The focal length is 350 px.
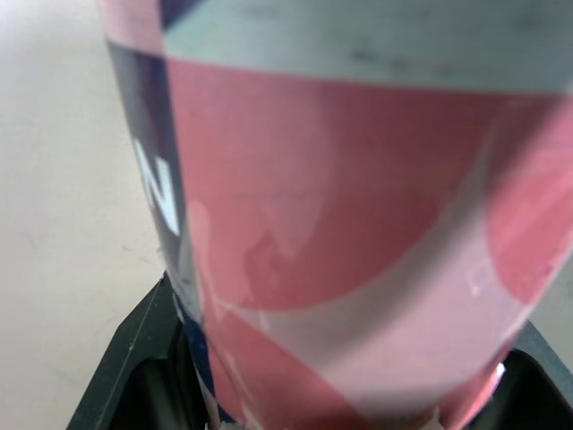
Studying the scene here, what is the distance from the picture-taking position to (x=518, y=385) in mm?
66

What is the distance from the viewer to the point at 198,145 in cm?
5.7

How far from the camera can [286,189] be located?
0.05m

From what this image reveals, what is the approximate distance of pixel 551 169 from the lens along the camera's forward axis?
0.188ft

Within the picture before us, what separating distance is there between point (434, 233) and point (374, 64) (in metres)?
0.03

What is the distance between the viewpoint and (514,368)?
0.07 meters

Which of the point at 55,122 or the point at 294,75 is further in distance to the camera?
the point at 55,122

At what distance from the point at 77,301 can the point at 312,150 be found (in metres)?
0.10

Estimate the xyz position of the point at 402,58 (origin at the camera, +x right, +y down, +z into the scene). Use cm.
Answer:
(1.7, -2.3, 5.2)

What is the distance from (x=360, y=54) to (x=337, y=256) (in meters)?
0.03

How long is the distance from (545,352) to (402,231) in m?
0.04

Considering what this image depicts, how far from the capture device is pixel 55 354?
0.10m

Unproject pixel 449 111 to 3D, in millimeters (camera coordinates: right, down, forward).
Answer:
(25, -16, 54)

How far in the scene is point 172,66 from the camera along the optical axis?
6.2 cm

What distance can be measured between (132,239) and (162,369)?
65 millimetres

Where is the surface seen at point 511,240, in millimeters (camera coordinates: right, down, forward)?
(39, 5, 60)

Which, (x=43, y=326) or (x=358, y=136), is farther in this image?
(x=43, y=326)

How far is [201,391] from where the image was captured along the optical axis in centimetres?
6.9

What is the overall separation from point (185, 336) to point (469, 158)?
2.32 inches

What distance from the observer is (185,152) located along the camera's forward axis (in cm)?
6.0

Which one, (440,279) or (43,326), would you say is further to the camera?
(43,326)
